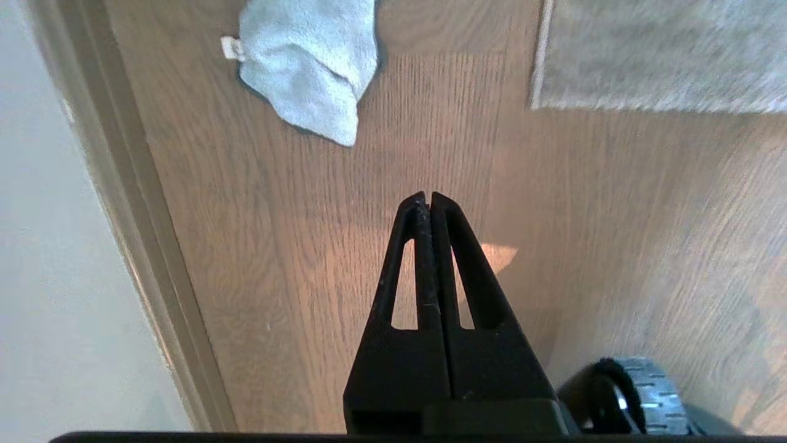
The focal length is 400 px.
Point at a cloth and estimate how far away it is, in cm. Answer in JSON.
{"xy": [310, 65], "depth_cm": 32.8}
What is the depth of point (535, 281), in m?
0.528
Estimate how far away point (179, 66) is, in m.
0.385
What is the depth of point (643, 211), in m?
0.476
